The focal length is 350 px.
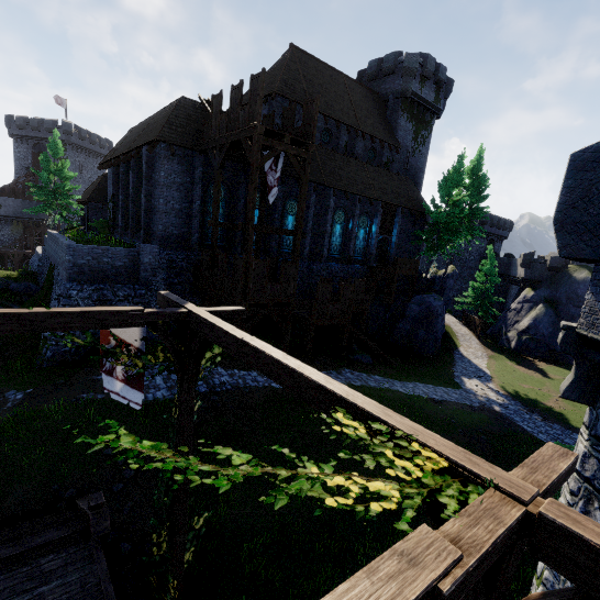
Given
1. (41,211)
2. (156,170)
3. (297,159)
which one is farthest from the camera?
(41,211)

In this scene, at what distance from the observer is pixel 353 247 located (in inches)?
1214

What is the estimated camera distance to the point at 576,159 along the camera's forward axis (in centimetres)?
615

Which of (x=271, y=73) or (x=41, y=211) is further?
(x=41, y=211)

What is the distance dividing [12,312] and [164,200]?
56.4 ft

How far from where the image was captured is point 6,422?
11640 mm

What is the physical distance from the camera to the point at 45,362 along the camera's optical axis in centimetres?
1695

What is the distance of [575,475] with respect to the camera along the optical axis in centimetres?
643

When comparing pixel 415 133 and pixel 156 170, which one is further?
pixel 415 133

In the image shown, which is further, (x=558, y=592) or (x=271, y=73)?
(x=271, y=73)

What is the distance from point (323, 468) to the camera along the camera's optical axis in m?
2.23

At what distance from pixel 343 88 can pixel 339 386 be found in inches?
1420

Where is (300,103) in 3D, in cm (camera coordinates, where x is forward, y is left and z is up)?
(2819, -6, 1518)

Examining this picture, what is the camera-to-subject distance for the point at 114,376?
697cm

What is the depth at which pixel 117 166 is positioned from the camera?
28.1m

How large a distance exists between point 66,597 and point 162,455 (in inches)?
288

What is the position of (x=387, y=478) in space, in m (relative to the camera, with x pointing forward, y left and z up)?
(14.25, -3.65, -7.47)

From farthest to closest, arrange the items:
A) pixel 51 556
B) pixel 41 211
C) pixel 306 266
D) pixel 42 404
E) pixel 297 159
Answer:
pixel 41 211 → pixel 306 266 → pixel 297 159 → pixel 42 404 → pixel 51 556

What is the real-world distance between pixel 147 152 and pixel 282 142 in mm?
9552

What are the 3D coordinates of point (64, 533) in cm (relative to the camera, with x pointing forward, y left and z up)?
(757, 519, -515)

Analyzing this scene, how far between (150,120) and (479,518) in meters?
30.0

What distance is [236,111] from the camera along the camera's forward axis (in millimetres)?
17546

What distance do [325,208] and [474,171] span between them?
18.8m
